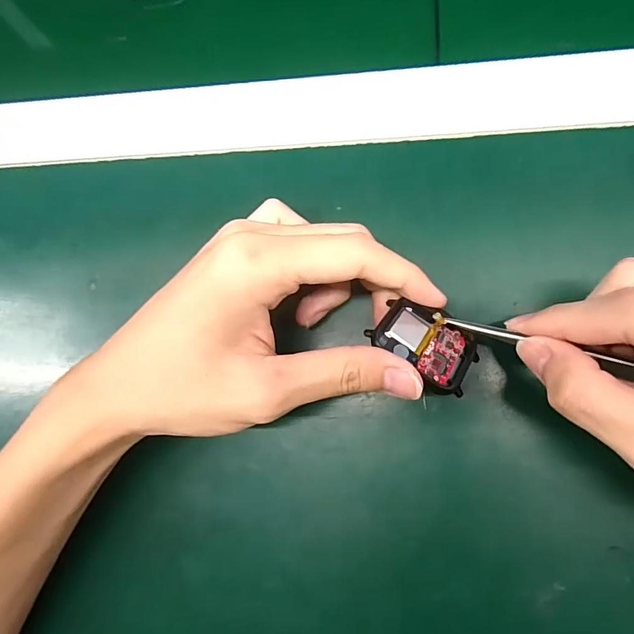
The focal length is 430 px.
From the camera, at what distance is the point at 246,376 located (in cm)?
17.3

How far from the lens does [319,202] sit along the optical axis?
0.23m

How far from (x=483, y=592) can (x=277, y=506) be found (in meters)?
0.11

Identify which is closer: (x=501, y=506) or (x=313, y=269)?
(x=313, y=269)

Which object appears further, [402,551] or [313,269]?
[402,551]

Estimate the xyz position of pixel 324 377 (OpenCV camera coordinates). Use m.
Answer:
(0.004, 0.024, 0.175)

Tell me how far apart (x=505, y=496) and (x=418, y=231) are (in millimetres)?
139

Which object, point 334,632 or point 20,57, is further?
point 20,57

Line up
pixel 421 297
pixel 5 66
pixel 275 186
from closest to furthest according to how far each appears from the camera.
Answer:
pixel 421 297 < pixel 275 186 < pixel 5 66

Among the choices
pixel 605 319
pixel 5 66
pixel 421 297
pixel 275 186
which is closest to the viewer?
pixel 605 319

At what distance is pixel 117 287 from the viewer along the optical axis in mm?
264

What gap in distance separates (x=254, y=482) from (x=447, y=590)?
0.350 ft

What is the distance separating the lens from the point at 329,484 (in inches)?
8.39

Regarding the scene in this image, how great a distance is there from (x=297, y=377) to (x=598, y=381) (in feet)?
0.37

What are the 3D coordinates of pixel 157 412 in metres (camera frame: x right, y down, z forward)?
(-0.063, 0.038, 0.179)

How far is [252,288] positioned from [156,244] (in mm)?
126

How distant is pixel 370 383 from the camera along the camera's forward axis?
0.18m

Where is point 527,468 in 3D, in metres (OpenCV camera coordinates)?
(0.104, 0.075, 0.202)

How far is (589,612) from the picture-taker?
0.18 meters

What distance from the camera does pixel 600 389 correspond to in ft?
0.48

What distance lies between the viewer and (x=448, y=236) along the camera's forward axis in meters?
0.22

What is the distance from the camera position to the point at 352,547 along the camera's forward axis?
208mm

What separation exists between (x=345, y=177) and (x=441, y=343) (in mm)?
105
